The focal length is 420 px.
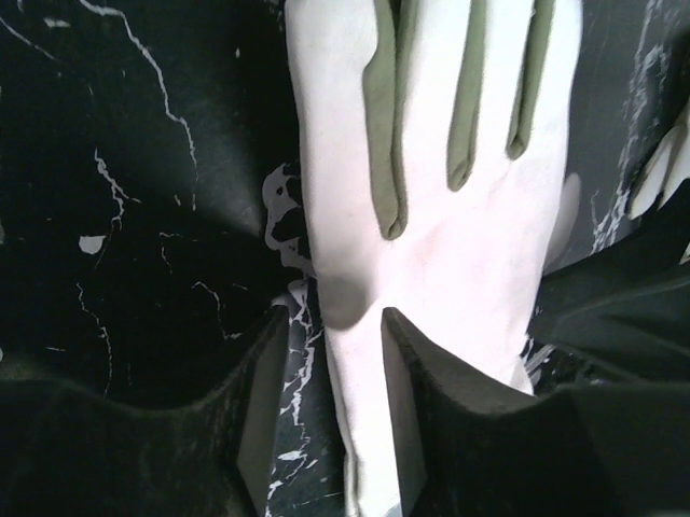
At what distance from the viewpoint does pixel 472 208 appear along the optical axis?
174mm

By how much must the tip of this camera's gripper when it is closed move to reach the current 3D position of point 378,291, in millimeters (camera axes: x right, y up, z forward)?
(16, 8, 7)

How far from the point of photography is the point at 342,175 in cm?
12.4

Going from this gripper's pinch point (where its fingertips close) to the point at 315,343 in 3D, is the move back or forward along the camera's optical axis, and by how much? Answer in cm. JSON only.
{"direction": "forward", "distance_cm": 2.2}

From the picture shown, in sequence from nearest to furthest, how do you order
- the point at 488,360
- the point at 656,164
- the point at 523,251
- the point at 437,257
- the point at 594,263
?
the point at 437,257
the point at 523,251
the point at 488,360
the point at 594,263
the point at 656,164

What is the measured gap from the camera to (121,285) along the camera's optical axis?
115mm

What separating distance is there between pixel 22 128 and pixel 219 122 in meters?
0.046

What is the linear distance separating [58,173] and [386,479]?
191 mm

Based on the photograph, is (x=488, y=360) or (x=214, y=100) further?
(x=488, y=360)

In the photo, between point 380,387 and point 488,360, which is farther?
point 488,360

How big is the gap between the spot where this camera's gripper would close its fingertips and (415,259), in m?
0.040

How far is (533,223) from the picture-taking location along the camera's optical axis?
20.1cm

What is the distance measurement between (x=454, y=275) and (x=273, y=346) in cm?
10.1

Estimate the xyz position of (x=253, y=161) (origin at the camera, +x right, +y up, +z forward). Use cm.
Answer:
(-2.5, 3.1, 12.9)

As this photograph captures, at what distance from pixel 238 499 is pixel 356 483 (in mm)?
142

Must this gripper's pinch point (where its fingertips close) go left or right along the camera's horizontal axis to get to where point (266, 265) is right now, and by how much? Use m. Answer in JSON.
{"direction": "left", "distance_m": 0.023}

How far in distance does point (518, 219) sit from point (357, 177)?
3.97 inches

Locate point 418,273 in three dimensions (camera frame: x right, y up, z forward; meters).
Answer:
(0.033, -0.004, 0.169)

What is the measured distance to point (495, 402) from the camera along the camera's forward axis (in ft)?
0.217

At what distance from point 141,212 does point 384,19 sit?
80mm

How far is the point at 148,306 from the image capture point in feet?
0.400

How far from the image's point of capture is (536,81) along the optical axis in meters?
0.158

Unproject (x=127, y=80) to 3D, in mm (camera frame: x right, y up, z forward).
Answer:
(-50, 44, 101)

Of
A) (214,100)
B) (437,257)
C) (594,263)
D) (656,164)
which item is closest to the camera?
(214,100)

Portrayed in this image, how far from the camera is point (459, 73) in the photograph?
135mm

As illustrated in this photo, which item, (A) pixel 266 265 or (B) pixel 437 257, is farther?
(B) pixel 437 257

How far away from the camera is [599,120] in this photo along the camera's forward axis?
0.276 m
